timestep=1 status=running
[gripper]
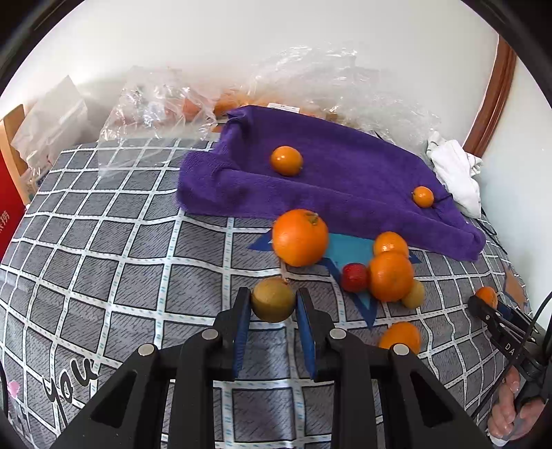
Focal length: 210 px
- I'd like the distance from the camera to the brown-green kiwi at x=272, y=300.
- 10.7 centimeters
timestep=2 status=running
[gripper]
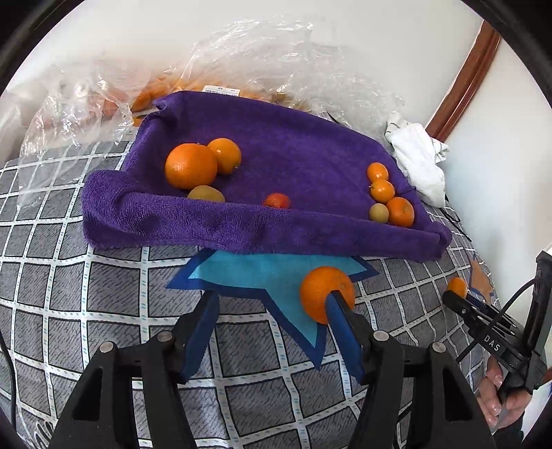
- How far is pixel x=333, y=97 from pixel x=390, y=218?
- 26.4 centimeters
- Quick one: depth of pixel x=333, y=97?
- 32.3 centimeters
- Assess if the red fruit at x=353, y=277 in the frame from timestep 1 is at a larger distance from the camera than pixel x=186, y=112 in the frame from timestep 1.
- No
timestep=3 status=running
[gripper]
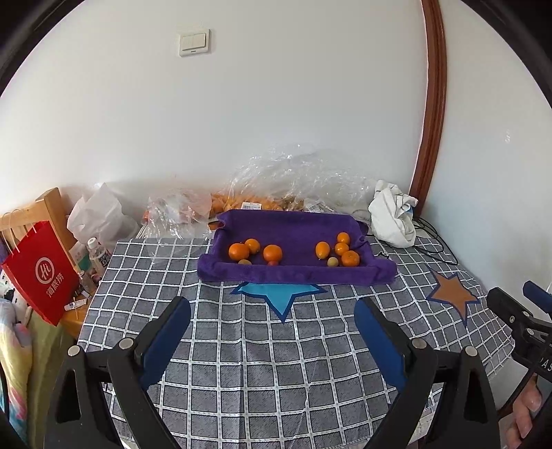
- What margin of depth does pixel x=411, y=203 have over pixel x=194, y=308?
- 18.2 centimeters
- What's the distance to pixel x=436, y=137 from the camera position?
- 53.1 centimeters
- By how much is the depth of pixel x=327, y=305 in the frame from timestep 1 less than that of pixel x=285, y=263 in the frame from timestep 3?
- 29.8 centimeters
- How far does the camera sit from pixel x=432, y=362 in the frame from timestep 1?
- 11.8 centimeters
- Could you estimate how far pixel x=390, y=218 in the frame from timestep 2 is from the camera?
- 22.3 centimeters
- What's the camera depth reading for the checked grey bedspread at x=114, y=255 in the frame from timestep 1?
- 13.2 centimeters
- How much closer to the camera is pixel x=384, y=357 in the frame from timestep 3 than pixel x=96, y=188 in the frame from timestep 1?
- 9.9 centimeters
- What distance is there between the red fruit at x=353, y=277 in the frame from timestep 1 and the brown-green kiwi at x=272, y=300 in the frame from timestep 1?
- 7.0 centimeters
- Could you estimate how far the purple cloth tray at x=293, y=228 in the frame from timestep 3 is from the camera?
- 54.7 centimeters
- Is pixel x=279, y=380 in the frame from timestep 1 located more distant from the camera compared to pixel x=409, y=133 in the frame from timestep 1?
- No
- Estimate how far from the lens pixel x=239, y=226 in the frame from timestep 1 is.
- 17.5 centimeters
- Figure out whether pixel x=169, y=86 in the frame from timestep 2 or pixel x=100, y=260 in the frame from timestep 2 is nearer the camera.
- Pixel x=100, y=260 in the frame from timestep 2
